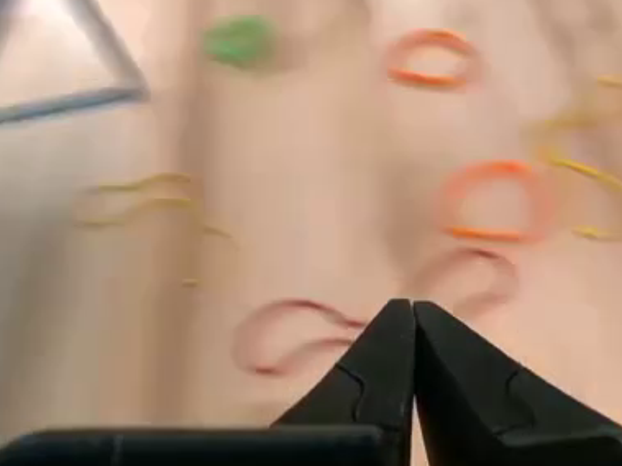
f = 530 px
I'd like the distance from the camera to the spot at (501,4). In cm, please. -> ~39.8 cm
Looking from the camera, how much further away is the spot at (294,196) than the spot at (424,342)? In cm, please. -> ~25.1 cm
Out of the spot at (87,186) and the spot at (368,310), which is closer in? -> the spot at (368,310)
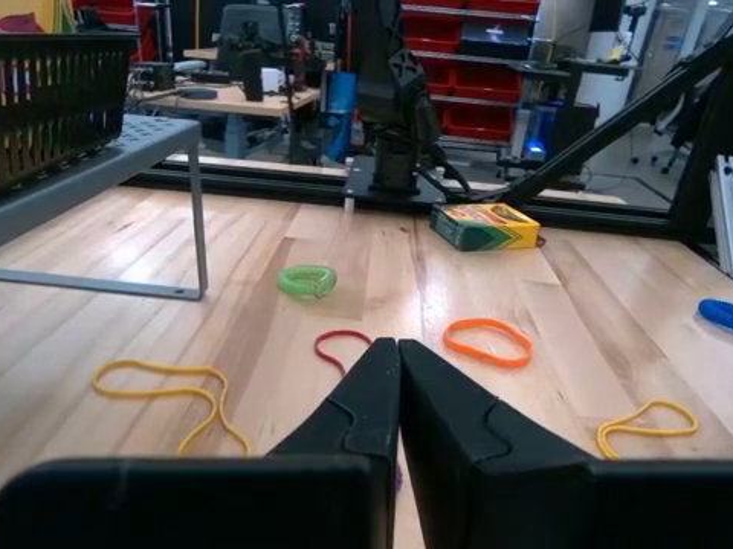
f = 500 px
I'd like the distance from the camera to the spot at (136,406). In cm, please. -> ~27.6 cm
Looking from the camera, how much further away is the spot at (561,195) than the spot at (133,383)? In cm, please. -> ~38.5 cm
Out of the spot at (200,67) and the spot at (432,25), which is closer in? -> the spot at (200,67)
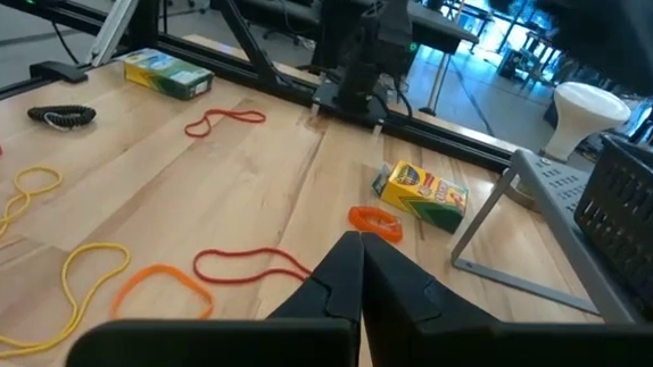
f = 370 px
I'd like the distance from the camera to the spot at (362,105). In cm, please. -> ~60.8 cm
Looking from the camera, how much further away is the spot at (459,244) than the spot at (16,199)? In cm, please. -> ~8.3 cm
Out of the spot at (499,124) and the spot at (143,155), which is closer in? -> the spot at (143,155)
